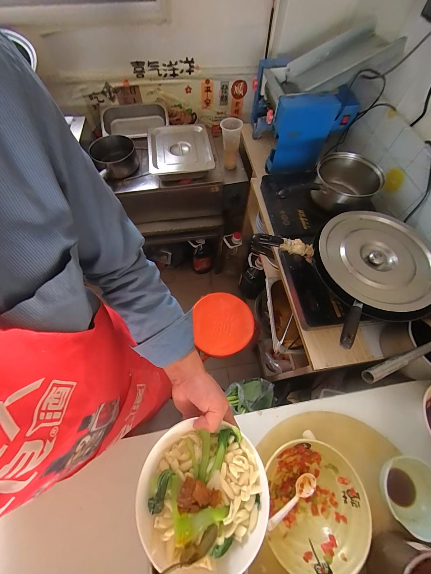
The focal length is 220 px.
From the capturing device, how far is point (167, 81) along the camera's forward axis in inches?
37.73

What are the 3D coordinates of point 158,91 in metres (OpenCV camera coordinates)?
(-0.249, -0.849, 0.969)

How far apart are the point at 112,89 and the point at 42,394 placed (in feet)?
4.076

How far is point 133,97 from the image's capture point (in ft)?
3.257

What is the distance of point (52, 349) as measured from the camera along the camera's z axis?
0.207 m

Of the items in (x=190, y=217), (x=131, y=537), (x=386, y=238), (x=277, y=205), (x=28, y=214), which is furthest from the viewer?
(x=190, y=217)

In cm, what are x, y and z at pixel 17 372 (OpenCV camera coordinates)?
(-16.5, 7.1, 18.6)

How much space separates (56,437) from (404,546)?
1.910ft

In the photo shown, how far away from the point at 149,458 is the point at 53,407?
16.9 cm

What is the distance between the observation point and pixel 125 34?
84.8cm

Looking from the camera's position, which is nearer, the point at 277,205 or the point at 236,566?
the point at 236,566

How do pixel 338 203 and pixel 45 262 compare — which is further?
pixel 338 203

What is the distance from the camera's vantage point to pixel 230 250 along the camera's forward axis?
3.782ft

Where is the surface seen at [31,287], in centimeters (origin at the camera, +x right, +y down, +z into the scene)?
(-14.6, 0.0, 17.7)

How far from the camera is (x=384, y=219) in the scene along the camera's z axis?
1.896 feet

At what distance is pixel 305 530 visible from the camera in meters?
0.408

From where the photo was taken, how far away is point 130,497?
1.584 feet

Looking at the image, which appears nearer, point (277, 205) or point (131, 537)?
point (131, 537)

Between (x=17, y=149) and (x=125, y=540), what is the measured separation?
65.0cm

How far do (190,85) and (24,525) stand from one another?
1.428m

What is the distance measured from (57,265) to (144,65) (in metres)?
1.106

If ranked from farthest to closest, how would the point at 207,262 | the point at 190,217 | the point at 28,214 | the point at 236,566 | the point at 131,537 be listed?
the point at 207,262 → the point at 190,217 → the point at 131,537 → the point at 236,566 → the point at 28,214

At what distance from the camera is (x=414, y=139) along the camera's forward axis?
2.010 feet
